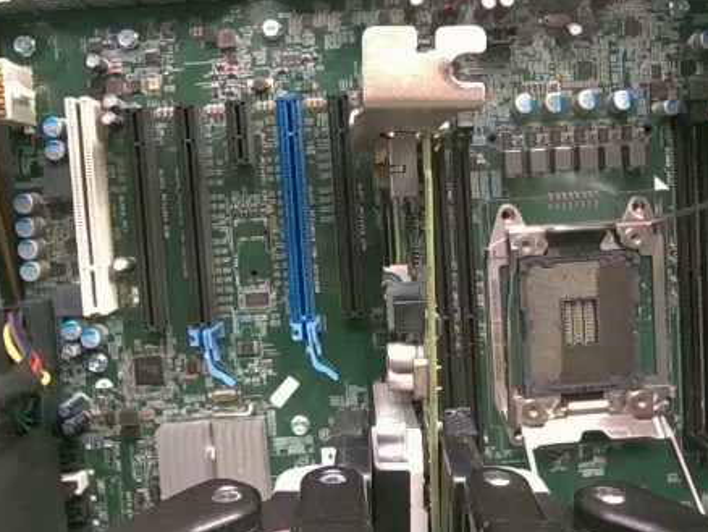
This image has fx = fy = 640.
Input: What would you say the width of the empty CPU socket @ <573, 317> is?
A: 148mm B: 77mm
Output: B
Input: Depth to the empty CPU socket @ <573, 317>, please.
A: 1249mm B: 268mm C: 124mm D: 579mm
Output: B
